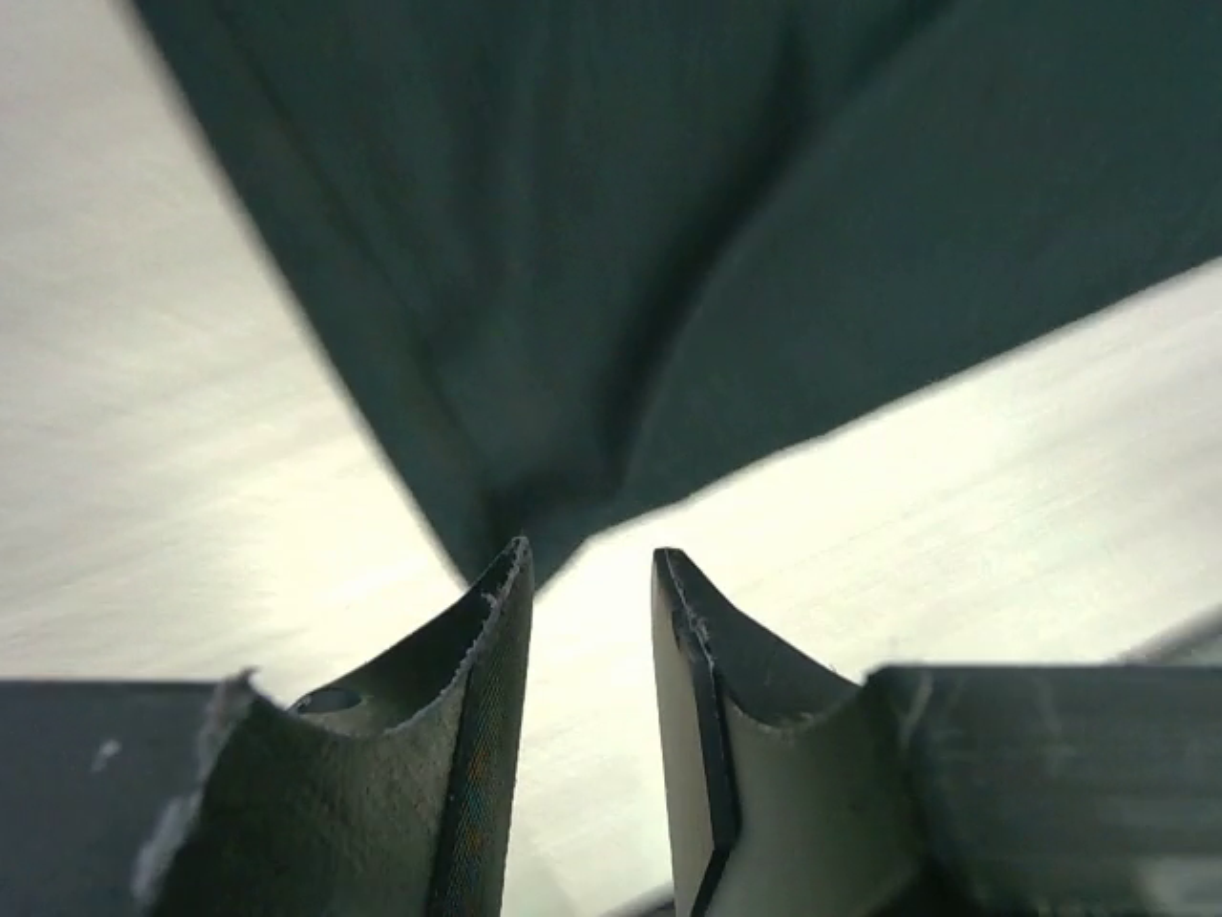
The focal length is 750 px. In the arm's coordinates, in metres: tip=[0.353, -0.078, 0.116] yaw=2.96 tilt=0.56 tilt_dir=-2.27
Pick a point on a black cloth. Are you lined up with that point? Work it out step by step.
Black cloth: pixel (608, 253)
Where the gripper would land: (502, 402)
Gap right in the picture ≈ 0.034 m
Gap up in the picture ≈ 0.046 m
Picture right, in the arm's axes = (cos(yaw), sin(yaw)) = (cos(2.96), sin(2.96)) = (-0.984, 0.181)
Picture up, in the arm's axes = (-sin(yaw), cos(yaw)) = (-0.181, -0.984)
Move = gap right × picture right + gap up × picture up = 0.034 × (-0.984, 0.181) + 0.046 × (-0.181, -0.984) = (-0.042, -0.039) m
New position = tip + move = (0.353, -0.078) + (-0.042, -0.039) = (0.311, -0.117) m
Distance to move = √((-0.042)² + (-0.039)²) = 0.057 m
Lined up (within 0.02 m)? 0.057 ≥ 0.02, so no
